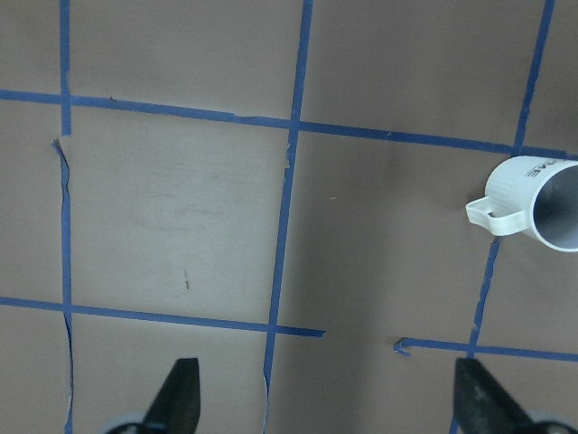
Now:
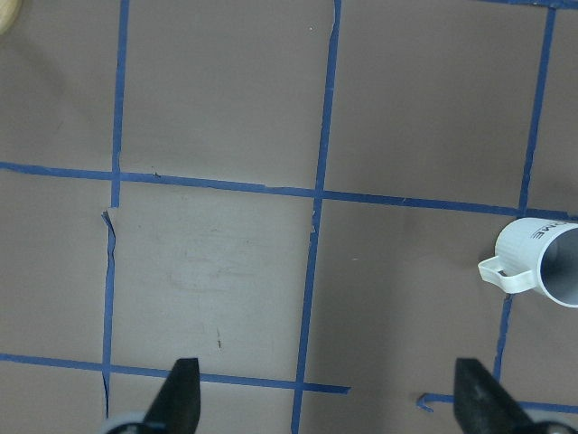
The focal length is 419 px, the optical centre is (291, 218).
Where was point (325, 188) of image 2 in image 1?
[302, 119]
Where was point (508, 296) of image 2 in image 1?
[495, 238]
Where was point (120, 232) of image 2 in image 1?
[74, 164]
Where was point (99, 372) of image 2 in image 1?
[60, 313]
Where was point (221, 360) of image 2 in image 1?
[189, 302]
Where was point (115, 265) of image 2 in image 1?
[70, 200]
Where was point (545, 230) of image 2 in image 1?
[542, 167]
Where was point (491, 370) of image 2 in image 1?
[472, 316]
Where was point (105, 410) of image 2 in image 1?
[68, 351]
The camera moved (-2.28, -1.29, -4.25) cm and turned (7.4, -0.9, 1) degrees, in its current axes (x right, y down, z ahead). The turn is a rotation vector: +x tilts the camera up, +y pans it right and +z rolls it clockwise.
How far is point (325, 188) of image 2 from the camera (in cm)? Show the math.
Match in image 1: (302, 119)
Lens distortion: small
Without the rotation = (302, 119) rotated by (-7.4, 0.9, -1) degrees = (307, 174)
Disparity in x = 307 − 325 = -18 px
Pixels from centre = 307 − 291 = 16 px
Depth = (focal length × move right − pixels from centre × move ahead) / disparity = (419 × (-2.28) − 16 × (-4.25)) / (-18) = (-955.32 − (-68)) / (-18) = -887.32 / (-18) = 49.3 cm
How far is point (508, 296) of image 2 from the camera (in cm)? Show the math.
Match in image 1: (495, 238)
Lens distortion: small
Without the rotation = (495, 238) rotated by (-7.4, 0.9, -1) degrees = (507, 290)
Disparity in y = 290 − 296 = -6 px, too small to triangulate
Depth ≈ 50.9 cm
